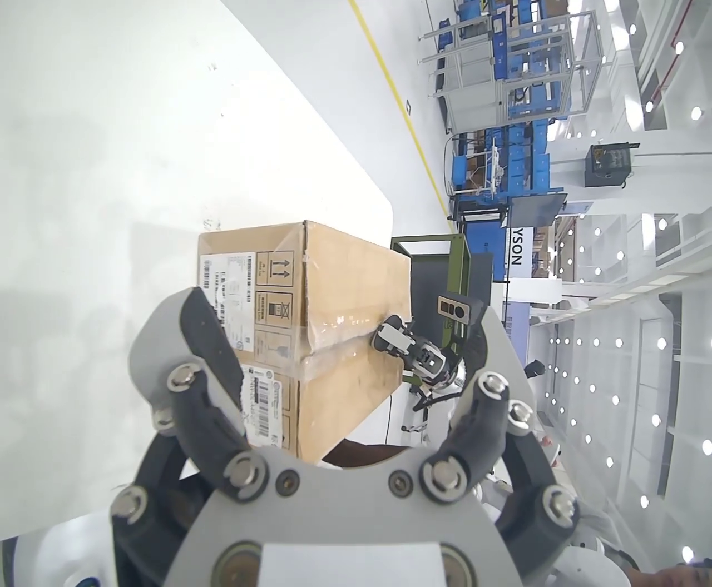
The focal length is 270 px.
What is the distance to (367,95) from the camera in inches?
78.76

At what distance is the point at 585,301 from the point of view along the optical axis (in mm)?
5814

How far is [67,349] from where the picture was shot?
21.7 centimetres

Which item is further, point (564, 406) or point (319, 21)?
point (564, 406)

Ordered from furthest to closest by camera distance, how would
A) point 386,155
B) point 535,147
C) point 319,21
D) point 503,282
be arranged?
point 503,282 > point 535,147 > point 386,155 > point 319,21

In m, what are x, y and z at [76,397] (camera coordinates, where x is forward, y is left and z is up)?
(0.223, 0.245, -0.092)

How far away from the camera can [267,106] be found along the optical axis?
0.390m

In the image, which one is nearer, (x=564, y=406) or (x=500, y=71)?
(x=500, y=71)

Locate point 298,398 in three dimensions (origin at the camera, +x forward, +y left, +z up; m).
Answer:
(0.241, 0.043, -0.093)

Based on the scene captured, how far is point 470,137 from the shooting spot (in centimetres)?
527.2

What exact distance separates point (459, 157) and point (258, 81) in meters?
5.907

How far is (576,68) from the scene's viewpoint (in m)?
3.373

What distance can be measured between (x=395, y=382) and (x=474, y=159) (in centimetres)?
618.1

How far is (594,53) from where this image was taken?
3.002 metres

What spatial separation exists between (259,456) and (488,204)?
6.503 m

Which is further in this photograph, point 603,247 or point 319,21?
point 603,247

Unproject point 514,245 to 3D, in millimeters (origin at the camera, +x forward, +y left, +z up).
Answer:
(5857, -3782, 1144)

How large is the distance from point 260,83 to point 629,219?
7777 mm

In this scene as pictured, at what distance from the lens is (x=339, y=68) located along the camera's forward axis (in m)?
1.638

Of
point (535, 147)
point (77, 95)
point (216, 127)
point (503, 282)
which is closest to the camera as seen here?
point (77, 95)

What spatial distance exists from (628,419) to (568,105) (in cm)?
585.5

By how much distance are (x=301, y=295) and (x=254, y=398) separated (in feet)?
0.396

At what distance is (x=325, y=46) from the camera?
149.5cm
